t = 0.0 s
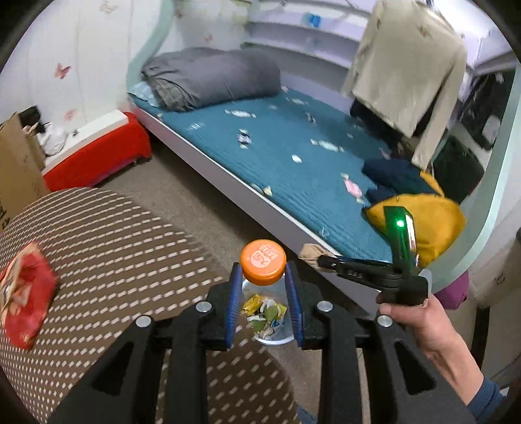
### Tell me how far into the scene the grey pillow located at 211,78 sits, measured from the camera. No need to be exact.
0.90 m

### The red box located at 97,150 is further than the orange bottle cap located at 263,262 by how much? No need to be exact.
0.74 m

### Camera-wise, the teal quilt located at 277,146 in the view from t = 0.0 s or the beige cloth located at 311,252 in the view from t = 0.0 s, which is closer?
The beige cloth

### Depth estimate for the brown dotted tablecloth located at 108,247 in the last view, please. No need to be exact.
0.16 m

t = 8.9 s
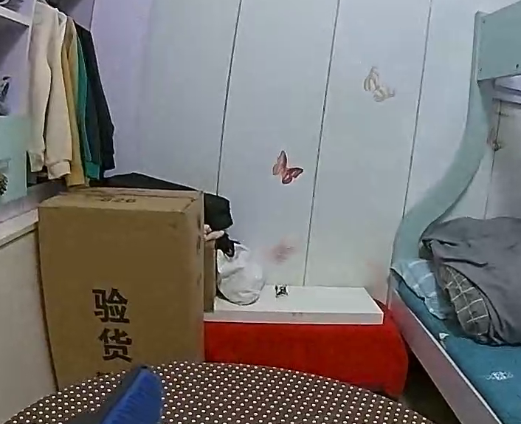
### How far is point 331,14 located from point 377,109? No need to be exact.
0.45 m

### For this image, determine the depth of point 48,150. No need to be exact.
1.29 m

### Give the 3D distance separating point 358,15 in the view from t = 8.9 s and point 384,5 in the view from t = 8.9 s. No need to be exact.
0.12 m

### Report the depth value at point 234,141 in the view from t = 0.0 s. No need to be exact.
0.80 m

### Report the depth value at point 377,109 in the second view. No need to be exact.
1.82 m

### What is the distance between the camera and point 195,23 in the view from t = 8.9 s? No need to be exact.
1.76 m

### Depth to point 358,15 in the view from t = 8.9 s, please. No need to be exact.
1.75 m

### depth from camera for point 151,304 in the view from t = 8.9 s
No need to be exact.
1.21 m

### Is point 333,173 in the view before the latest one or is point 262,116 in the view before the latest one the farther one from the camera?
Point 262,116 in the view before the latest one

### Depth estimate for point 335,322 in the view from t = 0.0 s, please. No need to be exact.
0.07 m

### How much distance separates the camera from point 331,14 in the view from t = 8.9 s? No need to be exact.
1.75 m

